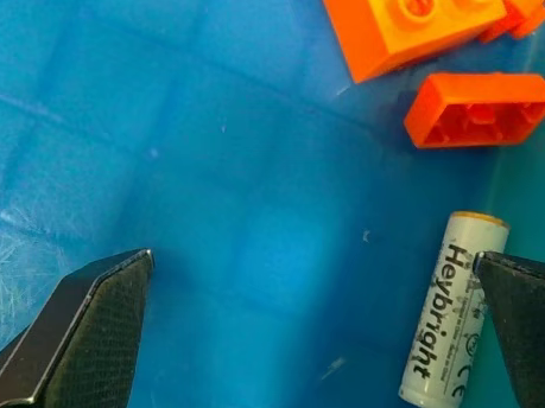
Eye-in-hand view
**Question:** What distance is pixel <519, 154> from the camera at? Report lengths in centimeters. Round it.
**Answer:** 13 centimeters

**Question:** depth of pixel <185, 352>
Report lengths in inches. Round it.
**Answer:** 4 inches

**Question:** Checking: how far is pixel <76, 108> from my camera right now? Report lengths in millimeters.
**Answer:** 107 millimeters

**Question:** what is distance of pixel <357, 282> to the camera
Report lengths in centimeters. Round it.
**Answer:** 12 centimeters

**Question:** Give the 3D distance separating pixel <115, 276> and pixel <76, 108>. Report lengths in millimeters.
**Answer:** 49 millimeters

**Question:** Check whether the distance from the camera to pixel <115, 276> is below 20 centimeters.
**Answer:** yes

